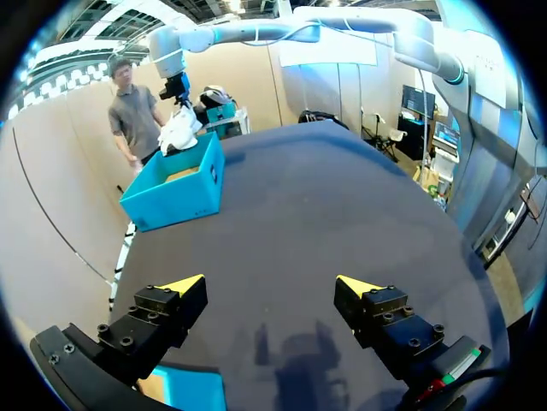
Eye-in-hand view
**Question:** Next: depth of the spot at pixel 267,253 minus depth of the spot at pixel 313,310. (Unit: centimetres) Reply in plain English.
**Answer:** The spot at pixel 267,253 is farther by 10.6 cm.

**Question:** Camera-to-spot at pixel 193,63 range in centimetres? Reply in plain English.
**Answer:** It's roughly 161.9 cm from the lens.

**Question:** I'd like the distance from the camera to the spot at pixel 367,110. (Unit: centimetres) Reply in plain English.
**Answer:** Close to 189.3 cm.

